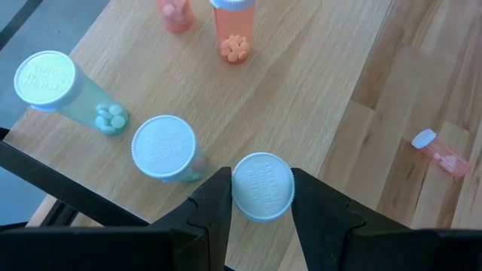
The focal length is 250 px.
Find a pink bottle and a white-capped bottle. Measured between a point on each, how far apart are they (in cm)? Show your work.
Pink bottle: at (440, 153), depth: about 30.3 cm
White-capped bottle: at (262, 187), depth: about 9.5 cm
Gap in the image plane: about 24.1 cm
Depth gap = 30.3 - 9.5 = 20.8 cm
Straight-line distance = sqrt(gap in the image plane^2 + depth gap^2) = sqrt(24.1^2 + 20.8^2) = 31.8 cm
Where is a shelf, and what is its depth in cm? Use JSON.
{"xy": [302, 89], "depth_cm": 17.1}
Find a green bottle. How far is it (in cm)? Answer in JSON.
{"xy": [64, 92], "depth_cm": 10.3}
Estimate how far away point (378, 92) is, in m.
0.327
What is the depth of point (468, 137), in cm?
31.4
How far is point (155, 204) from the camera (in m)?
0.151
